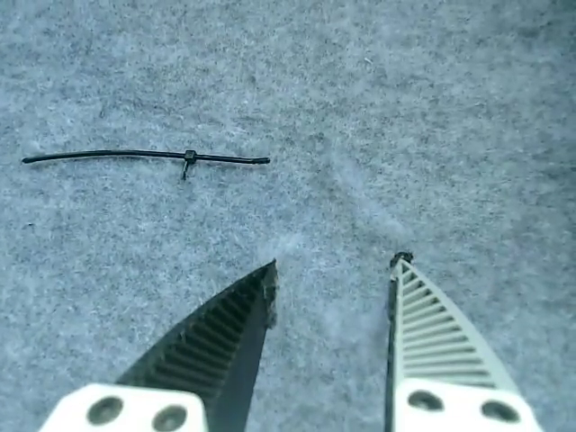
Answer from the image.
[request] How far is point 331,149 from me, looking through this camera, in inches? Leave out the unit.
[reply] 6.8
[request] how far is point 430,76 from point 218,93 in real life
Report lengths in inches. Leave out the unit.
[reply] 3.6
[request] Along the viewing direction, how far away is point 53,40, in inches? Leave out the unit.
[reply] 7.5
